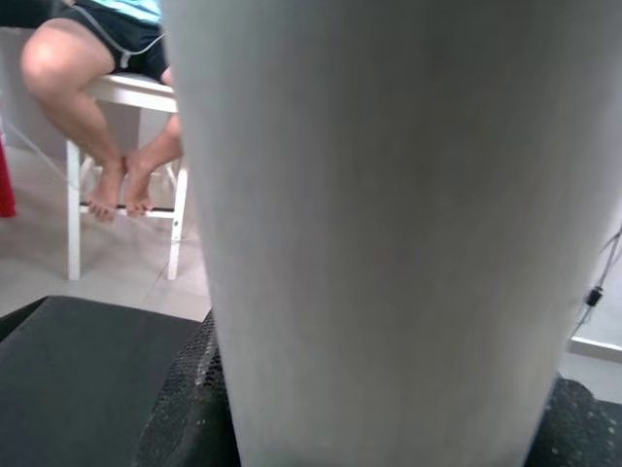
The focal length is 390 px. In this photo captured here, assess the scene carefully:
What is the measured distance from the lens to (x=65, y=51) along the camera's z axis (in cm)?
88.6

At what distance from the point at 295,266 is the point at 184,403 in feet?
0.101

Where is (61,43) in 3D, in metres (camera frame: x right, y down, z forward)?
(-0.562, -0.419, 0.882)

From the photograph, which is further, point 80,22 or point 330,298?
point 80,22

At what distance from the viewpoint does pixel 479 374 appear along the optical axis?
54 mm

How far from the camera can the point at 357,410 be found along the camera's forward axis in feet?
0.188

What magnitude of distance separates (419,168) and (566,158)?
0.017 m

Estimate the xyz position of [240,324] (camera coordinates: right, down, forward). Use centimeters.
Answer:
(-1.1, 1.4, 5.9)

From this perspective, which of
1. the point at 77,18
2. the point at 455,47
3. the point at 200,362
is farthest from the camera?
the point at 77,18

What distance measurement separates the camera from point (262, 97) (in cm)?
4.5

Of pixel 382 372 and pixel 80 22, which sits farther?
pixel 80 22

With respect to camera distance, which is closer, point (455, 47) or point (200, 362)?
point (455, 47)

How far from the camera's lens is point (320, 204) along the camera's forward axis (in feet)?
0.152

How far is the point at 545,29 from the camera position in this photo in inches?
1.56

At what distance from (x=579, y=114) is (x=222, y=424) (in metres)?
0.064

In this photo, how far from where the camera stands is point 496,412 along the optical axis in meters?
0.058

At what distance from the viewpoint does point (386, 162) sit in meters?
0.044

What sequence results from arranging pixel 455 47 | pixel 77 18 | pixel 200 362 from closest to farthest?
pixel 455 47 → pixel 200 362 → pixel 77 18

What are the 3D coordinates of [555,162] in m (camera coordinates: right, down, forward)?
(0.028, -0.008, 0.044)

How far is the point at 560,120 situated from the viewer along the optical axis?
4.3 cm

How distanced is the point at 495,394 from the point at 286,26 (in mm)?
56

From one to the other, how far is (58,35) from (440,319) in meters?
1.112
